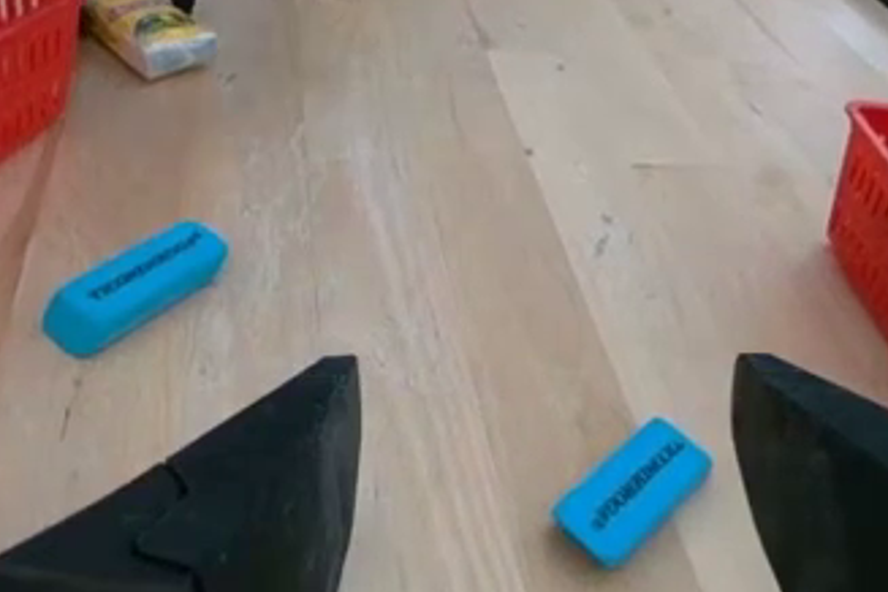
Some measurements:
What's the range from the camera to the yellow pack @ x=139, y=25 in millimeters? No need to be exact.
379 mm
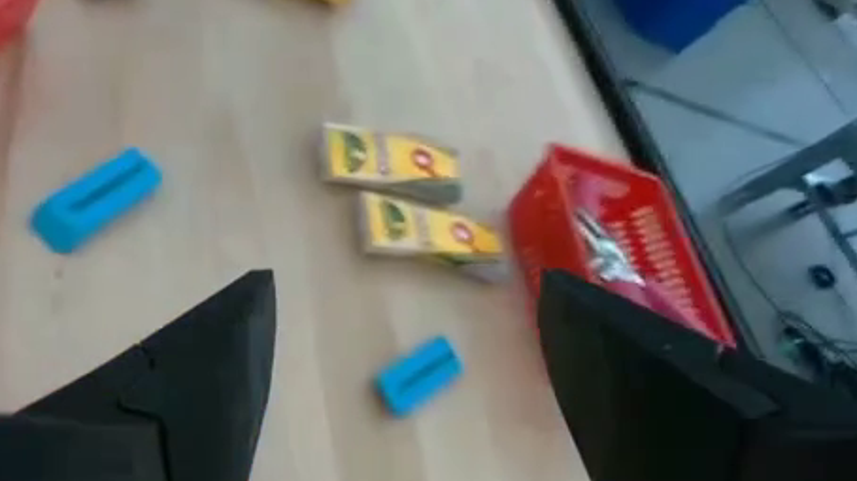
What's the range from the camera to the blue block @ x=82, y=210 in millimeters? No need to be exact.
262 mm
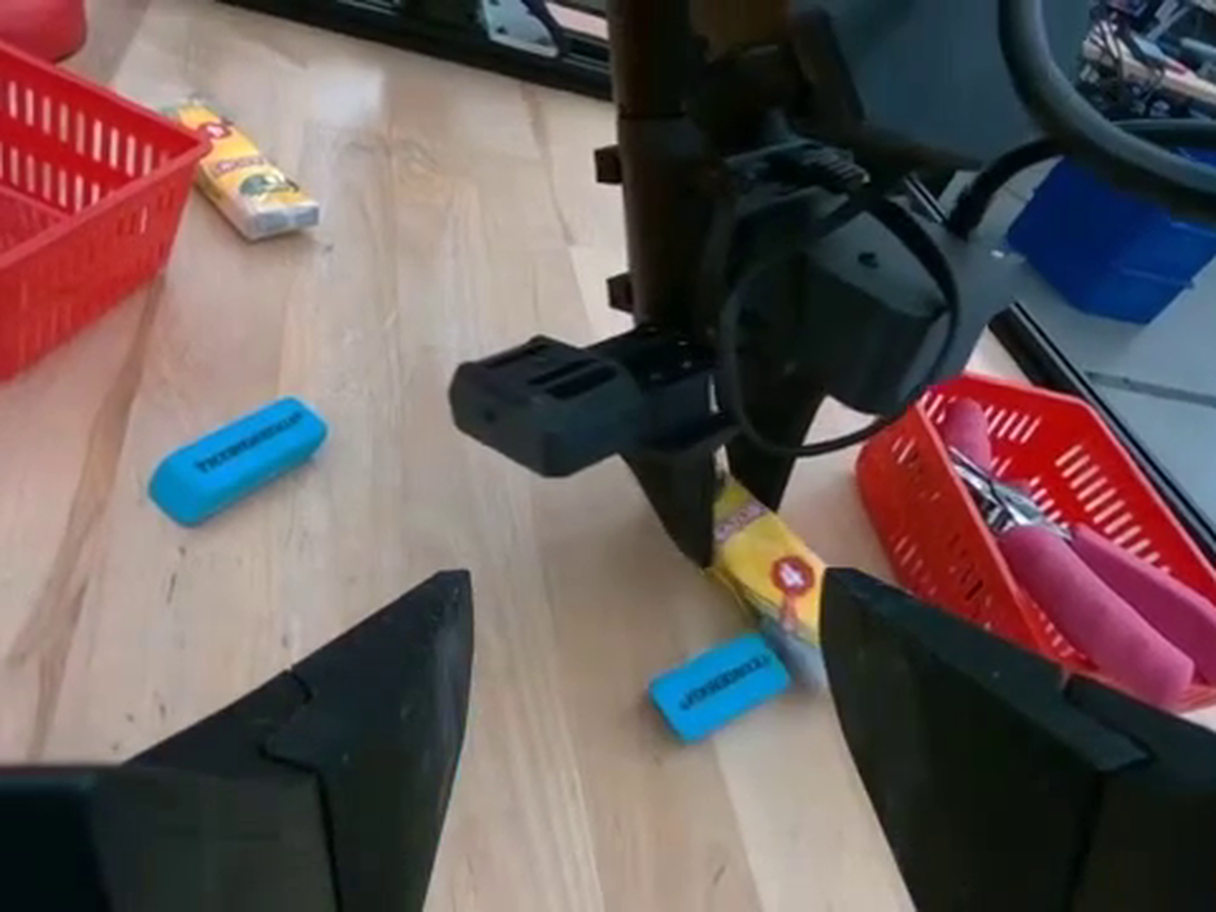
What's the range from the camera to the yellow pack @ x=249, y=188 in millimeters? No need to be exact.
360 mm
